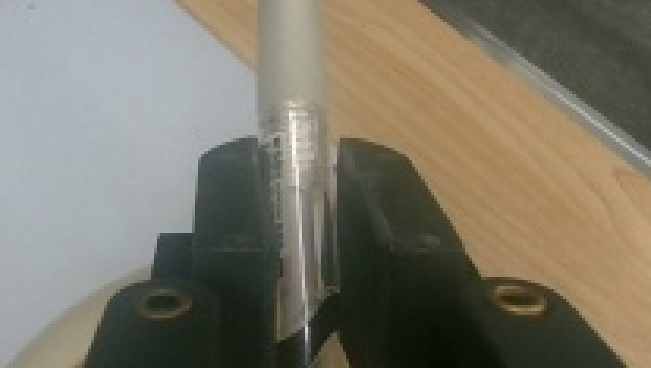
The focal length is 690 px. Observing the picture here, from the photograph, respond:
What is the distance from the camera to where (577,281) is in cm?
26.8

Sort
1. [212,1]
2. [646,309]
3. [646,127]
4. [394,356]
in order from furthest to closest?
[646,127] → [212,1] → [646,309] → [394,356]

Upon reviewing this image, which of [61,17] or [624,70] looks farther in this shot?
[624,70]

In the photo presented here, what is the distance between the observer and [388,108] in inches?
11.73

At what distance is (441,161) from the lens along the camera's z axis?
28.7 cm

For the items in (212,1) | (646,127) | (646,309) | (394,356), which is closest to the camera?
(394,356)

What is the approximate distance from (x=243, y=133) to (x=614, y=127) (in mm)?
1122

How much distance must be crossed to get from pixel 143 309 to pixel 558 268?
0.740 ft

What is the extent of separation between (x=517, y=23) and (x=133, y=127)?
1.223 meters

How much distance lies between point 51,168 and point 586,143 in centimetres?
22.0

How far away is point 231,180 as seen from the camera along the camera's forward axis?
0.094m

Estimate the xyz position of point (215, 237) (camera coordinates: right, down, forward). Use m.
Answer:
(-0.013, 0.006, 0.081)

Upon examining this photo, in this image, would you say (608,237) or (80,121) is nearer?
(80,121)

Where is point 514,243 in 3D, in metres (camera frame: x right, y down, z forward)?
(0.072, 0.023, 0.272)

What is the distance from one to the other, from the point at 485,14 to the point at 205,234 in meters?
1.355

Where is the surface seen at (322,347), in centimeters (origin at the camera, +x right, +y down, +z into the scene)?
(-0.1, 2.2, 9.2)

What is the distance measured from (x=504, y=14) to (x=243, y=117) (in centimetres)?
120.7

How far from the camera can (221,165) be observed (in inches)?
3.88

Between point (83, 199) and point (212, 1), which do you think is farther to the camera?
point (212, 1)

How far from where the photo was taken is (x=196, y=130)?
0.822 feet

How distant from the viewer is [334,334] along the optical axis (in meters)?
0.094

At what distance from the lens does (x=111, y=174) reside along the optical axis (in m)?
0.236

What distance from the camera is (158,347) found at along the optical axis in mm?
65
